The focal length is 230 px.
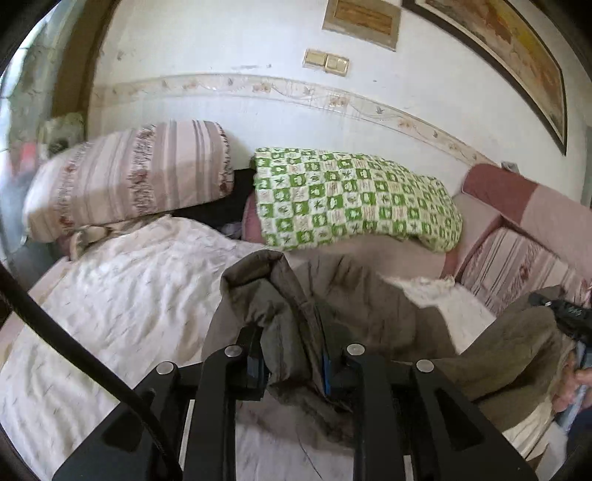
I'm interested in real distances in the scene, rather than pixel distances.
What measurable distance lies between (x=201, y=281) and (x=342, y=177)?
46.3cm

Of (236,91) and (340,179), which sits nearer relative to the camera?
(340,179)

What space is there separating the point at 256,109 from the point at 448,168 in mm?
921

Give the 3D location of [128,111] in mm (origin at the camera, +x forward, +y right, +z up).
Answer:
(678, -747, 611)

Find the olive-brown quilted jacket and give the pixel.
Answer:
[370,318]

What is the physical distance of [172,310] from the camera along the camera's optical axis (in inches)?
15.88

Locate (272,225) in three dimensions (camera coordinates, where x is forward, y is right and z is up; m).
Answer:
(0.606, -0.058, 0.059)

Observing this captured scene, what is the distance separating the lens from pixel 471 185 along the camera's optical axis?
84.3cm

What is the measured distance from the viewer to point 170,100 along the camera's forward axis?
691 millimetres

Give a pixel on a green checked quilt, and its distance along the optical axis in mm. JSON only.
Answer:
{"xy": [352, 200], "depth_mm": 596}

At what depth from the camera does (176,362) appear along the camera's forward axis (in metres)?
0.304

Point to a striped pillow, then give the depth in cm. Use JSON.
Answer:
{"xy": [130, 185], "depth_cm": 48.6}

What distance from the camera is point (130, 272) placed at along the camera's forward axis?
454 millimetres

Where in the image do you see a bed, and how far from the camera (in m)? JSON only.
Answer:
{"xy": [111, 315], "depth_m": 0.335}

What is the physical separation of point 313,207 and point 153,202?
45.3cm

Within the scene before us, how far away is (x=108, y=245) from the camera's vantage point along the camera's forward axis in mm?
481

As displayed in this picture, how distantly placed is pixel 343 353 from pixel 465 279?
3.151 ft

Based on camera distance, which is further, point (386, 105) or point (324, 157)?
point (386, 105)

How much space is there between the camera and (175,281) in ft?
1.573

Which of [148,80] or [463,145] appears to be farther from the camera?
[463,145]

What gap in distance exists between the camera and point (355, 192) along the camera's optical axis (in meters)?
0.598
